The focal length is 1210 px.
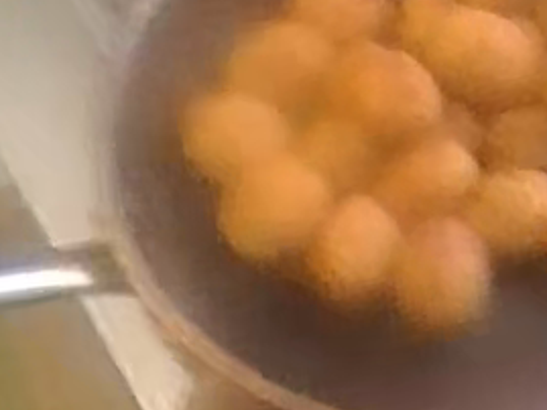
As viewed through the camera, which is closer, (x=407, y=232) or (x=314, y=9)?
(x=407, y=232)

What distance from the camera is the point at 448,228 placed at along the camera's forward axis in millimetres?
549

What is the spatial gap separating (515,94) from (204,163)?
5.96 inches

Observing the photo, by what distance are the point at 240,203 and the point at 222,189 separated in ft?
0.037

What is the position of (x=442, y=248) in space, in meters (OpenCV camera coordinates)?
(0.076, 0.020, 0.545)

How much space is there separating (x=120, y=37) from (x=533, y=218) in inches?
8.34

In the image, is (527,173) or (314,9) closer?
(527,173)

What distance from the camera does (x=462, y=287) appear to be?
0.548 meters

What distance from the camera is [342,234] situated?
1.790 ft

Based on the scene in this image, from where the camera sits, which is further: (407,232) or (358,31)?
(358,31)

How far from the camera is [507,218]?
0.558 metres

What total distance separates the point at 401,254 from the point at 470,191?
0.048m

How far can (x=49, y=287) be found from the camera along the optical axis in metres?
0.501

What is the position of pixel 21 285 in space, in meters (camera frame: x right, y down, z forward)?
(-0.099, 0.032, 0.496)

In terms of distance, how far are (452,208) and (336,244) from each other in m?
0.061

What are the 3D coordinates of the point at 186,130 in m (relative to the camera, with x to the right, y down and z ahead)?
(-0.039, -0.033, 0.562)

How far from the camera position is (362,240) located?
547 mm

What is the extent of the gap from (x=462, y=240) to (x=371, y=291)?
0.048 m

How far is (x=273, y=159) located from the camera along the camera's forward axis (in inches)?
22.20

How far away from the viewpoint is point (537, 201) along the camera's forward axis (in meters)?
0.555

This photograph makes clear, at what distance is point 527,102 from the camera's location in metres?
0.570
